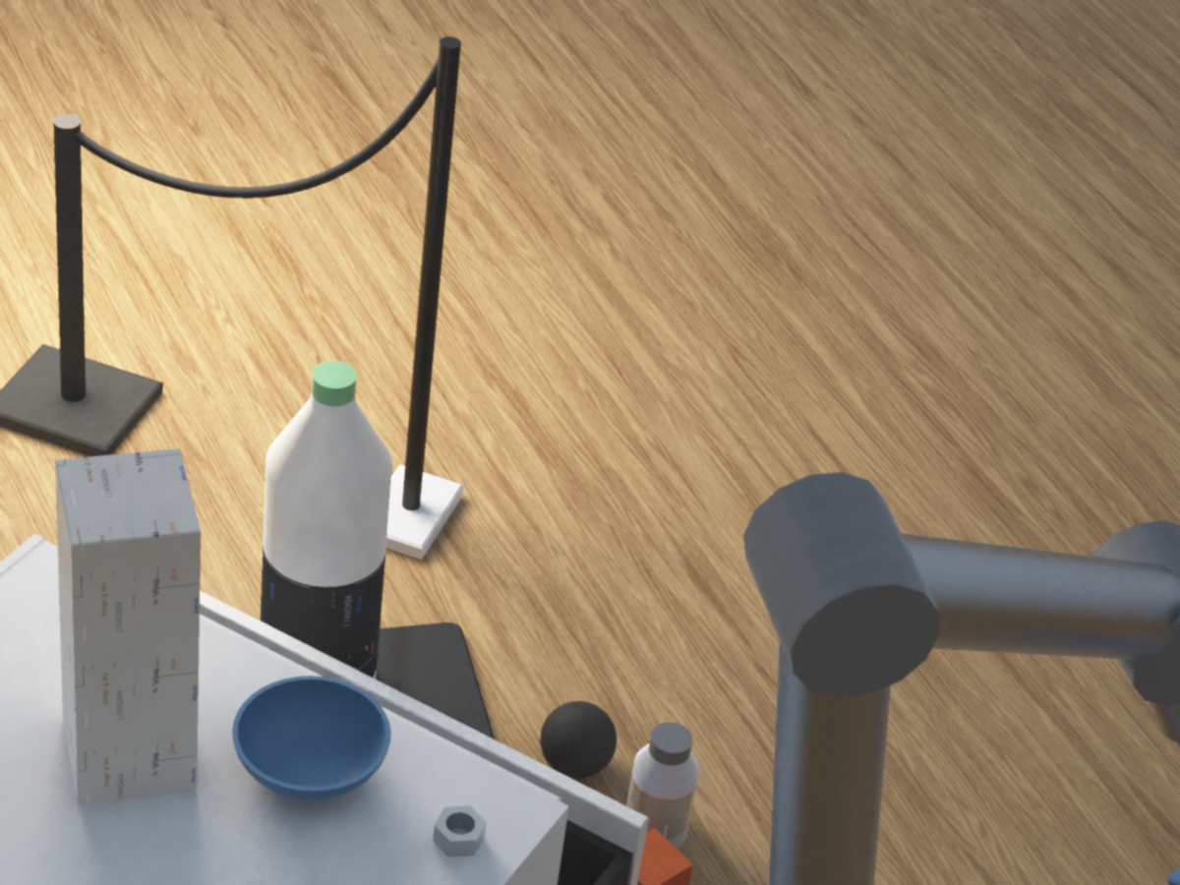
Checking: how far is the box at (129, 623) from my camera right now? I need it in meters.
1.38
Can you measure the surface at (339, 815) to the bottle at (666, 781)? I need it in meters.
0.41
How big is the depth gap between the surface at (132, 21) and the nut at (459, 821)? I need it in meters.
1.20
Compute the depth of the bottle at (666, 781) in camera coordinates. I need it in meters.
1.83
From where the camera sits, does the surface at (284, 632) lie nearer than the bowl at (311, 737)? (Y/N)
N.
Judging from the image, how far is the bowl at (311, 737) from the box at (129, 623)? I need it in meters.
0.17
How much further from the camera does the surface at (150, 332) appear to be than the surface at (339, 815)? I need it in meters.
0.80
